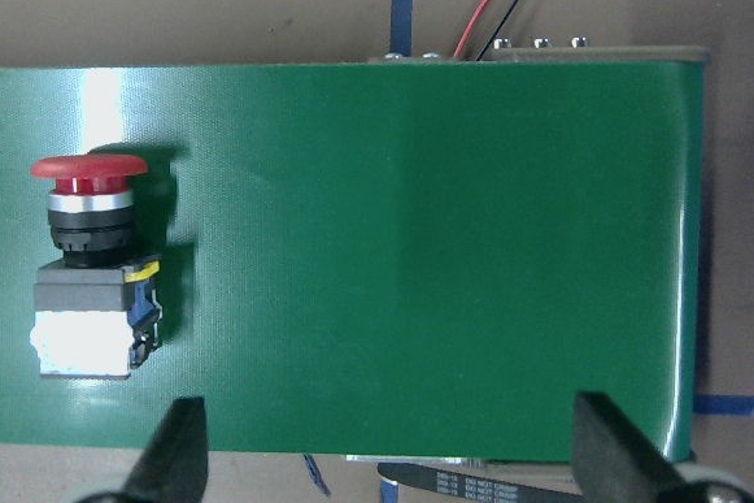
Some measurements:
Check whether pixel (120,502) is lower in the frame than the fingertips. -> yes
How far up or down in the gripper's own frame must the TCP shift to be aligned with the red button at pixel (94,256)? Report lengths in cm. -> up: 2.8 centimetres
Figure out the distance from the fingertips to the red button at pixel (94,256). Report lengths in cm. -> 12.2 centimetres
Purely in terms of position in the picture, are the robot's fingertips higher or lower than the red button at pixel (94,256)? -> lower
